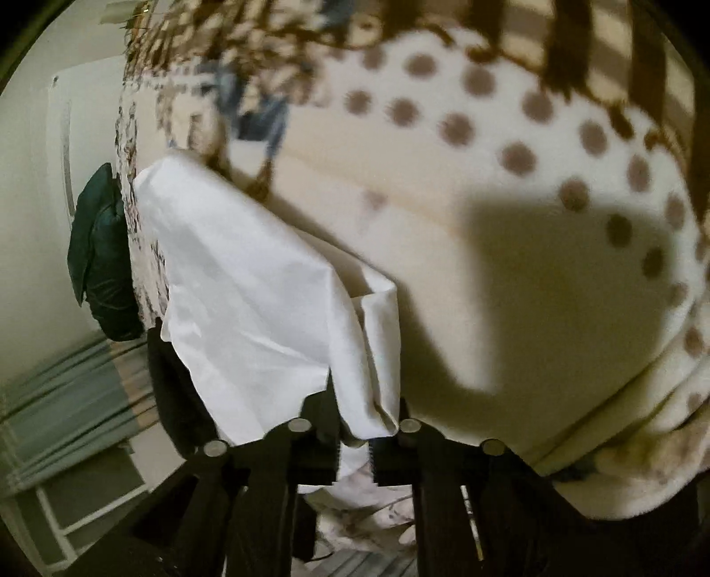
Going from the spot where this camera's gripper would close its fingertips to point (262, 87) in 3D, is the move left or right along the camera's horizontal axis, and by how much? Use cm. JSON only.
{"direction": "left", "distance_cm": 4.8}

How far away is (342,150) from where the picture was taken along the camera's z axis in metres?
0.10

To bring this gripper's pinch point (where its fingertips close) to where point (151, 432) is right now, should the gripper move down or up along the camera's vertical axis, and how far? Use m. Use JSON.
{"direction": "down", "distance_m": 0.810}

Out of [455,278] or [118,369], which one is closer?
[455,278]

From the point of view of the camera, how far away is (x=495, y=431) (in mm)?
104

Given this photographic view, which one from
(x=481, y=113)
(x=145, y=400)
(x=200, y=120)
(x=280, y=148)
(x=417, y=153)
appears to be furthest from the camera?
(x=145, y=400)

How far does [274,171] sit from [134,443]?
1963 mm

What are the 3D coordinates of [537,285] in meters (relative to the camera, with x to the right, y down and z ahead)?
(0.063, -0.006, 0.074)

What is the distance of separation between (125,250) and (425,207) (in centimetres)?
127.9

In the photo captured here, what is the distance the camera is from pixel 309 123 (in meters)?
0.10

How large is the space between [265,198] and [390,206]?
0.259ft

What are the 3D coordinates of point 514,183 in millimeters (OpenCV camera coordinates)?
(52, -37, 67)

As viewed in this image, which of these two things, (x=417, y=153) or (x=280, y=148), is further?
(x=280, y=148)

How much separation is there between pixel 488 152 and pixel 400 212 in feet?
0.13

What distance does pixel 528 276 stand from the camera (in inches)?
2.97

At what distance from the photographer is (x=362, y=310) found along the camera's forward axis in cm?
10.1

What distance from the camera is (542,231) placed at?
2.64 inches

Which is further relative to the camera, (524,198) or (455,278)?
(455,278)

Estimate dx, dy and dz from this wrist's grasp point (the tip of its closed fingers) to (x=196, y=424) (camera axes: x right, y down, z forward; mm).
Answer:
(-421, 300, 482)

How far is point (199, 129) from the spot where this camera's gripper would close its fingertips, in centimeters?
21.3

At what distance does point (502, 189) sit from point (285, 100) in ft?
0.36

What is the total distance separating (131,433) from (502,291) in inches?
77.34

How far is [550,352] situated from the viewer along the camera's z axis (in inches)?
3.05

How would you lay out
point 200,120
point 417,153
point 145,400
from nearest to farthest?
1. point 417,153
2. point 200,120
3. point 145,400

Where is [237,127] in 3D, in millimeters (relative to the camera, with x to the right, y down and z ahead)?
(-69, -109, 133)

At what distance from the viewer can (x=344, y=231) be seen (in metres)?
0.12

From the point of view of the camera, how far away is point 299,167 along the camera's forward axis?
11.7 cm
